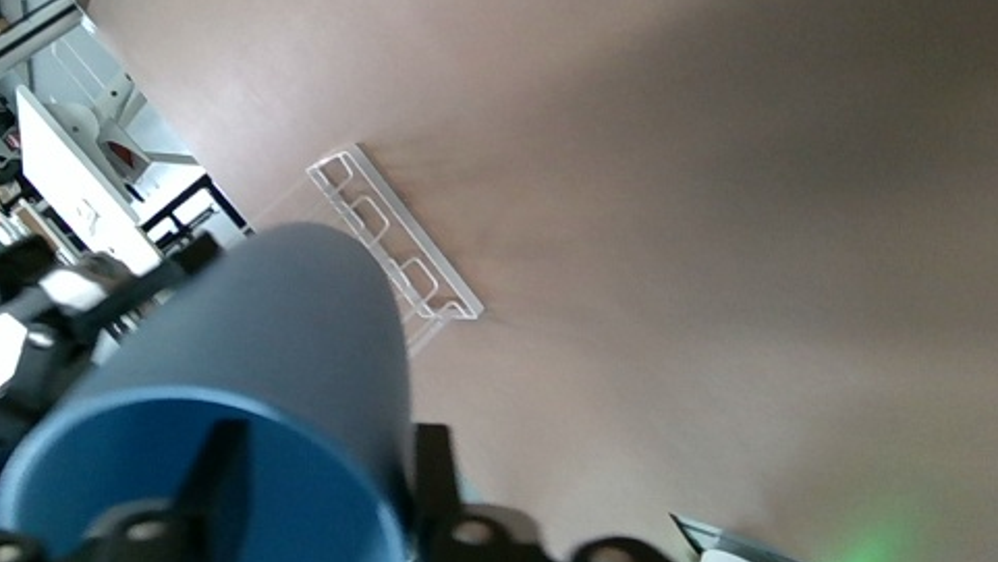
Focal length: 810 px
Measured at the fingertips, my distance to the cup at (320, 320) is 3 centimetres.
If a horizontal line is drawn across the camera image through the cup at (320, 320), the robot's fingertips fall below it.
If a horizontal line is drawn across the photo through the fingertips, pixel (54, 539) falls below it.
